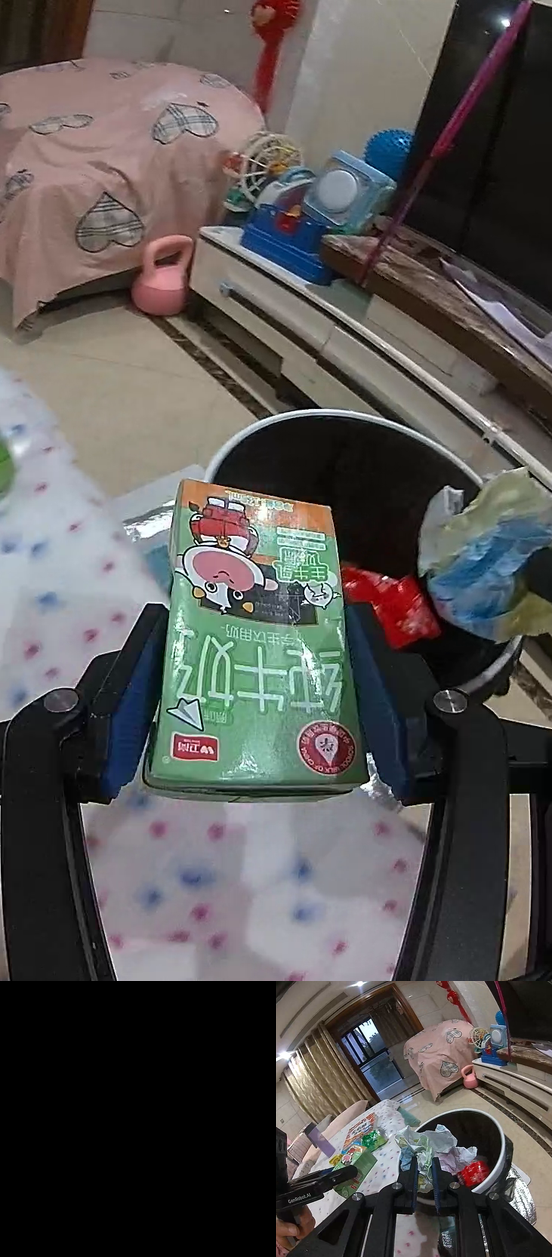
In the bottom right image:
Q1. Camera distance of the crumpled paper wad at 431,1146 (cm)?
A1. ~14.7 cm

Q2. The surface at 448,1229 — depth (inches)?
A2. ~5.1 in

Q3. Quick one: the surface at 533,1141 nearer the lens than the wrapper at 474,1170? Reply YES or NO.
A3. NO

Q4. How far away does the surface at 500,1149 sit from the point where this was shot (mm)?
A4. ~162 mm

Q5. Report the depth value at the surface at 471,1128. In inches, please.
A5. ~11.0 in

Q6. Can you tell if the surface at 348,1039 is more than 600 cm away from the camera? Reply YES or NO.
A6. NO

